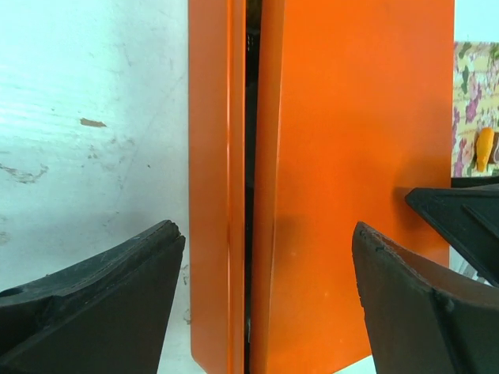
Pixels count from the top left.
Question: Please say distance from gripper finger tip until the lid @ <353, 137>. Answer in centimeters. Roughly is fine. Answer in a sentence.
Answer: The Euclidean distance from the gripper fingertips to the lid @ <353, 137> is 9 centimeters.

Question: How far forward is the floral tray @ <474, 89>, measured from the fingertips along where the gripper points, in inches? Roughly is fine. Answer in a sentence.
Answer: For the fingertips to be even with the floral tray @ <474, 89>, the arm must advance 13 inches.

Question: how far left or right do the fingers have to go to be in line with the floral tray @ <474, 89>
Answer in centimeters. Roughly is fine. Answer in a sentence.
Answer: With respect to the gripper tips, the lateral displacement of the floral tray @ <474, 89> is 27 centimeters to the right.

